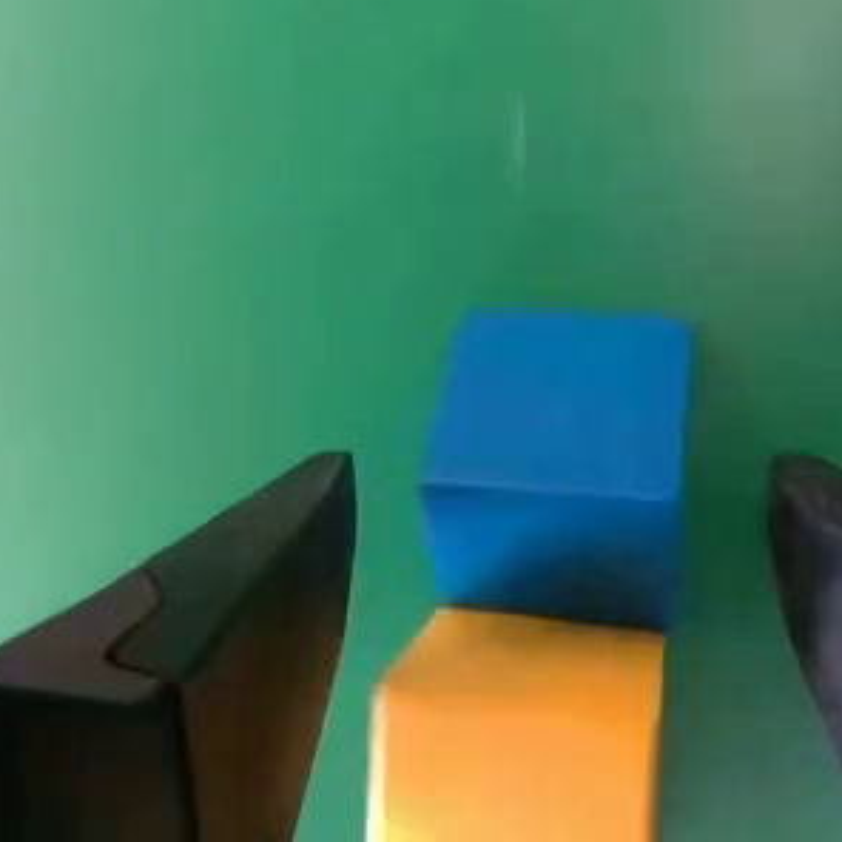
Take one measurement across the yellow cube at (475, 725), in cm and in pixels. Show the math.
Actual span ≈ 3.0 cm
Endpoints: (374, 722), (661, 731)
Apparent span = √((661 − 374)² + (731 − 722)²) = 287 px
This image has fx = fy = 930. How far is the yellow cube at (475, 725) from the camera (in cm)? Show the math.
Depth = focal length × actual span ÷ apparent span = 930 × 3.0 ÷ 287 = 9.7 cm
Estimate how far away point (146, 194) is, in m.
0.137
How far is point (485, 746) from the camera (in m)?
0.095
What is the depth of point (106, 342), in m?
0.138
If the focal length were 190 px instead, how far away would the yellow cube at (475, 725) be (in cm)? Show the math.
Depth = focal length × actual span ÷ apparent span = 190 × 3.0 ÷ 287 = 2.0 cm
